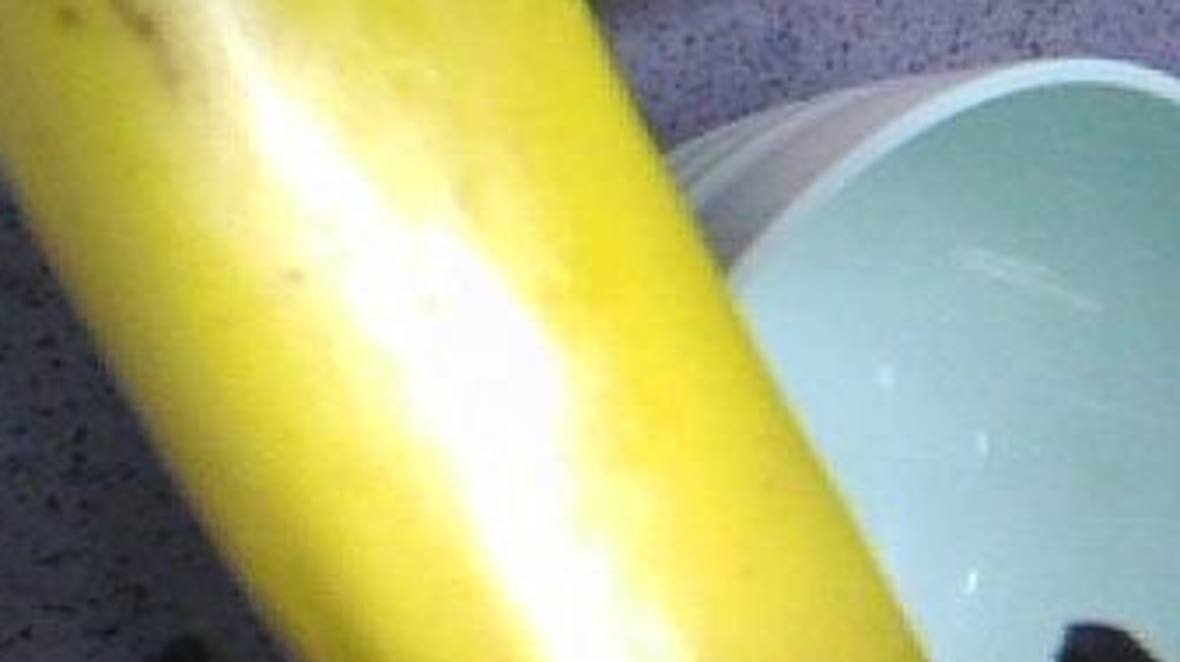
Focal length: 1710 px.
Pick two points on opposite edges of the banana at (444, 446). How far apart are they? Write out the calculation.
Real size ≈ 3.7 cm
Edge pixels: (225, 553), (728, 308)
Size in pixels = √((728 − 225)² + (553 − 308)²) = 559 px
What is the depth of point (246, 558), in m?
0.114
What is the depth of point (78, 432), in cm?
25.7
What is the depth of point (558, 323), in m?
0.107
